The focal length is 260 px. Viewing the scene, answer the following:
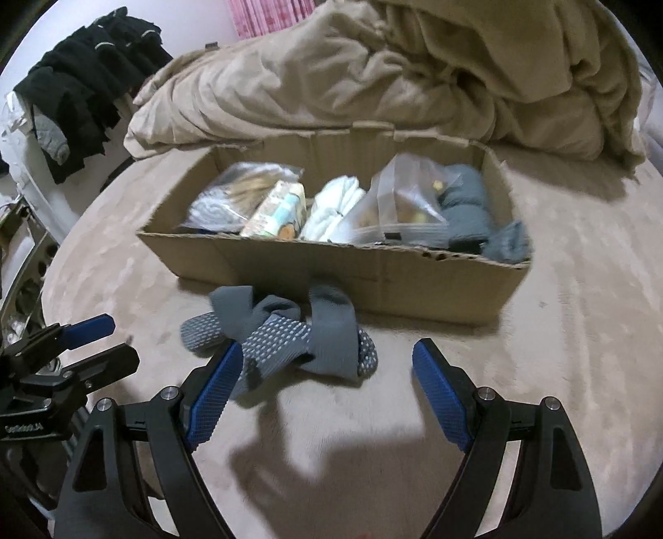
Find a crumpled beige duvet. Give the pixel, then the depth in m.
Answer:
(373,79), 0.244 m

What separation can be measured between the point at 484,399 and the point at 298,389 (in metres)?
0.106

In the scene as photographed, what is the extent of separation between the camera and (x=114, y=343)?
177 mm

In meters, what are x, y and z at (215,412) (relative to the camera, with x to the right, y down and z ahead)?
(-0.041, 0.052, 0.077)

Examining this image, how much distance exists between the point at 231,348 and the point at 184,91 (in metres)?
0.566

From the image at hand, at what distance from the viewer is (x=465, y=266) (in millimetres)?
97

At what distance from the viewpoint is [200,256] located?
0.489 feet

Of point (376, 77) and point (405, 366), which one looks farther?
point (376, 77)

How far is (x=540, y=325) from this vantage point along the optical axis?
0.126 m

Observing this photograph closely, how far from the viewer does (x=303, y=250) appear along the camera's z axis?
11.6 centimetres

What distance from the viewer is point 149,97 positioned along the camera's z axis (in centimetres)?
48.4

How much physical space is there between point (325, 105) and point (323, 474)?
1.236 ft

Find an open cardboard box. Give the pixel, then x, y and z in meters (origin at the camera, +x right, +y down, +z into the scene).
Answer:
(290, 265), at (-0.019, -0.003, 0.130)

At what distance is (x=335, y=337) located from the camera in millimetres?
122

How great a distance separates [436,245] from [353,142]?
0.375 feet

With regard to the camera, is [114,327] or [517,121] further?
[517,121]

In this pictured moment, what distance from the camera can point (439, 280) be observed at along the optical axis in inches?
4.33

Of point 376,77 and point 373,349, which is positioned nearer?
point 373,349

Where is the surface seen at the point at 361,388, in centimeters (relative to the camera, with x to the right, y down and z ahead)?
(1.9, 6.6, 13.4)
